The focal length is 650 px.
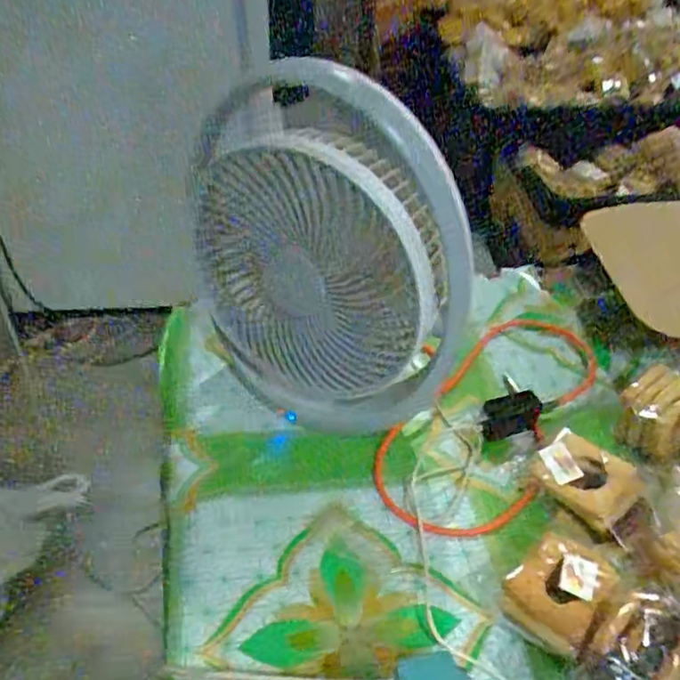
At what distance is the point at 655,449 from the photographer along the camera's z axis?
543 mm

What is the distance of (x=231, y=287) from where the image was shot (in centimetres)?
54.7

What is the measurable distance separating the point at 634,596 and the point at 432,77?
427 mm

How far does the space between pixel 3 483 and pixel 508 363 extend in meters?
0.459

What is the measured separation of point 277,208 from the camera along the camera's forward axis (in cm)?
45.7

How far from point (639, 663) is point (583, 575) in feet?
0.197

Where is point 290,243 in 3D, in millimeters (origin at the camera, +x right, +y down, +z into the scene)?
(-38, -73, 492)

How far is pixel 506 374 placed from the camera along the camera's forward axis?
2.121 ft

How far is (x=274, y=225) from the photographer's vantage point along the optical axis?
47.7cm

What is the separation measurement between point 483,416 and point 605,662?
0.758ft

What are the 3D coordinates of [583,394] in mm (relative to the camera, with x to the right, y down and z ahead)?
(226, 51, 603)

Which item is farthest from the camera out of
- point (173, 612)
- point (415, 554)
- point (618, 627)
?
point (415, 554)

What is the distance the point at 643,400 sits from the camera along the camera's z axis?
1.802ft

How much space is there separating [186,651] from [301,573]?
0.092 meters

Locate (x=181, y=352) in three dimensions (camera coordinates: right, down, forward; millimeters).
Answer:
(-159, 13, 647)

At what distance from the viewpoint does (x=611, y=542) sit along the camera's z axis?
1.574 ft

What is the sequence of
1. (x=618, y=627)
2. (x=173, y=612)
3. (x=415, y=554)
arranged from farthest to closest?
(x=415, y=554) → (x=173, y=612) → (x=618, y=627)

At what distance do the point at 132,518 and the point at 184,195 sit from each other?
0.241m

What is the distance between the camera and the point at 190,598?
446 millimetres

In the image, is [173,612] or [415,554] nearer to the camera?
[173,612]

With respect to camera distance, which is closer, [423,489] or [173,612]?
[173,612]

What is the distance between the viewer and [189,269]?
0.543m
